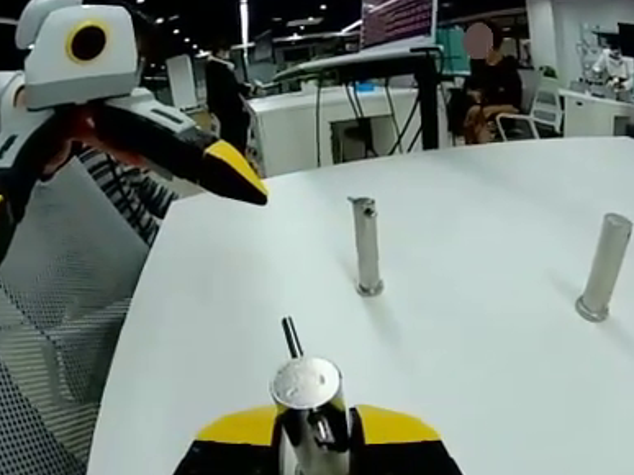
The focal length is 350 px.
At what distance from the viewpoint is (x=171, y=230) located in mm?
379

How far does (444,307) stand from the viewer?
0.203 meters

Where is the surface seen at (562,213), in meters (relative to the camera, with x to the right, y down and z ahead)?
(0.256, -0.028, 0.296)

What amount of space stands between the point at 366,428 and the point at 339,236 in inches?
8.81

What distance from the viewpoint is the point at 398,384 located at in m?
0.155

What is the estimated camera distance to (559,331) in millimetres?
163

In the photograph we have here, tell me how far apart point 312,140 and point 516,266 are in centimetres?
183.5

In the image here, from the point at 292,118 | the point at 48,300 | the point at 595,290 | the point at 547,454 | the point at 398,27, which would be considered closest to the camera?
the point at 547,454

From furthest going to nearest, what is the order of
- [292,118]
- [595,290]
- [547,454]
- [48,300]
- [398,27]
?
[292,118]
[398,27]
[48,300]
[595,290]
[547,454]

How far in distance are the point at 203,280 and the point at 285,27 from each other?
5984 millimetres

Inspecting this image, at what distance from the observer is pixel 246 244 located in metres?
0.318

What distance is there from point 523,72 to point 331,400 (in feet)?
9.693

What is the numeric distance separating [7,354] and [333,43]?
594.7 centimetres

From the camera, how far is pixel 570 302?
182mm

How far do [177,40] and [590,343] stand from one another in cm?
623.8

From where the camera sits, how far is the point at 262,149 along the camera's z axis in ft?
6.604

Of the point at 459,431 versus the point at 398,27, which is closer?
the point at 459,431

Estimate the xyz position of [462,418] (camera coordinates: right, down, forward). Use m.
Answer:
(0.066, 0.079, 0.130)

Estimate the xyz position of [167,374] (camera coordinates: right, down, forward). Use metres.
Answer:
(-0.085, 0.078, 0.176)

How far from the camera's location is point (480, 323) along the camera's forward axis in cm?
18.4

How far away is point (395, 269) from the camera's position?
0.249 meters

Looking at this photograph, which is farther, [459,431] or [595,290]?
[595,290]

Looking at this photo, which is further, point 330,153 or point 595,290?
point 330,153
